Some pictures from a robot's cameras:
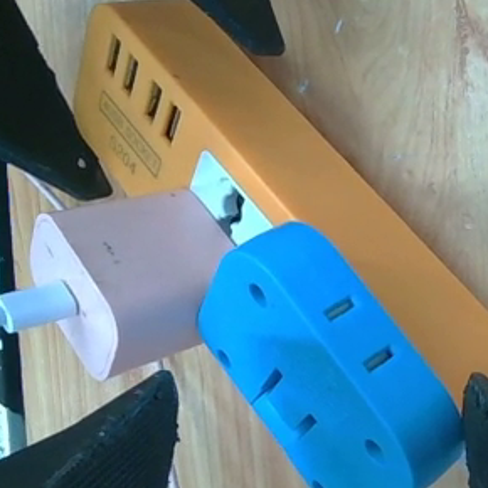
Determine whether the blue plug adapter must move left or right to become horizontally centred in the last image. left
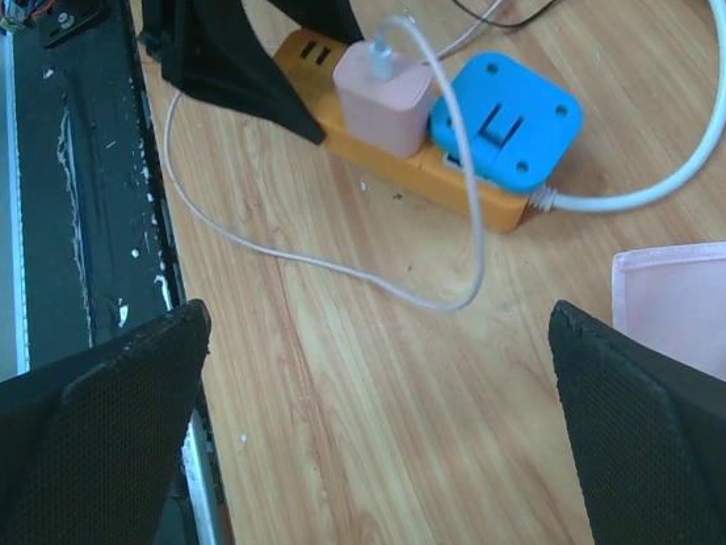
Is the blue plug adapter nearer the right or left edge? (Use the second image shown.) right
